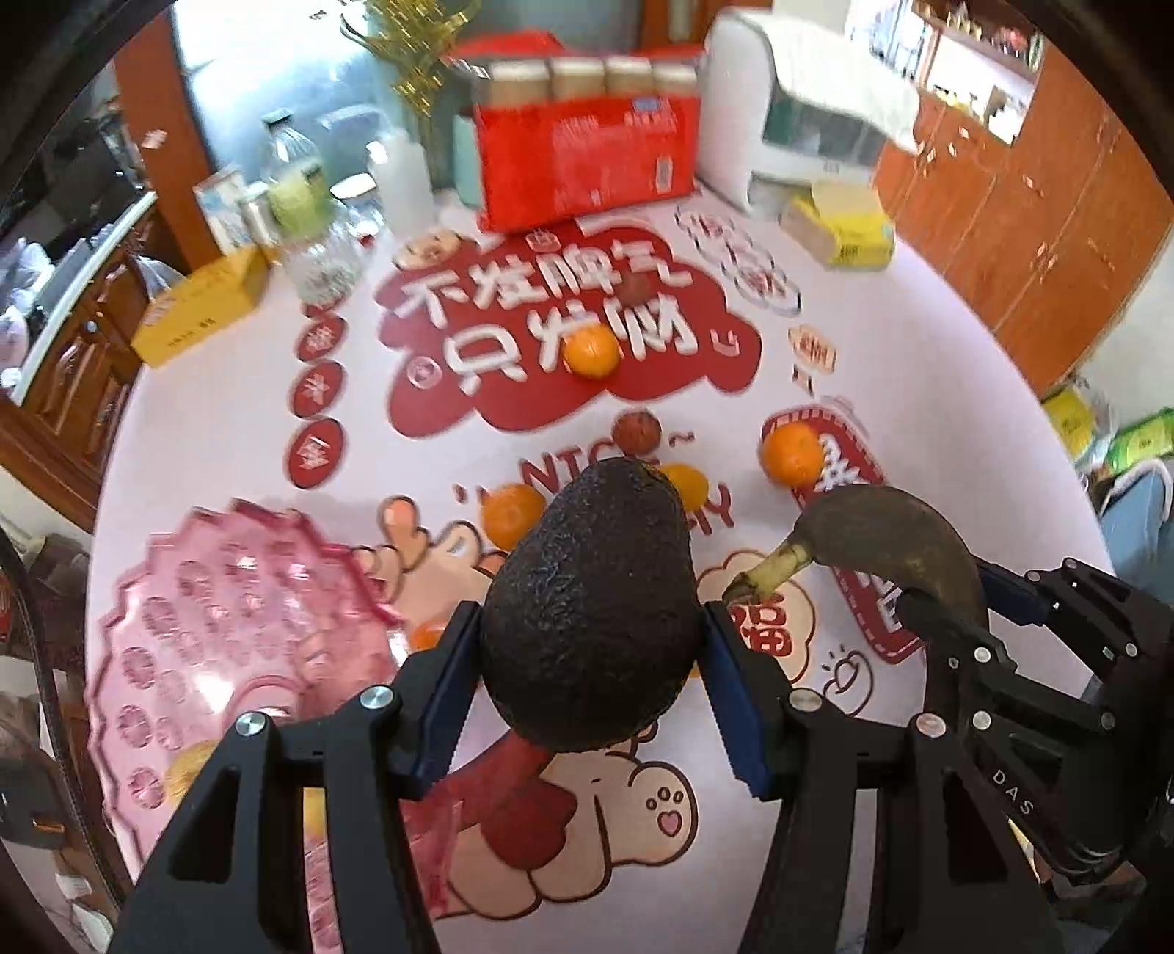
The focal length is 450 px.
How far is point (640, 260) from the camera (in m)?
0.42
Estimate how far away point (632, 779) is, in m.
0.22
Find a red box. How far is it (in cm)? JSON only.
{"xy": [552, 160], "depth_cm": 36.9}
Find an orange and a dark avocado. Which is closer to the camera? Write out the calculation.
Orange: at (511, 508), depth ≈ 25.4 cm
Dark avocado: at (593, 610), depth ≈ 9.7 cm
Comparison: 9.7 < 25.4
Closer: dark avocado
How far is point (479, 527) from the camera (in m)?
0.28
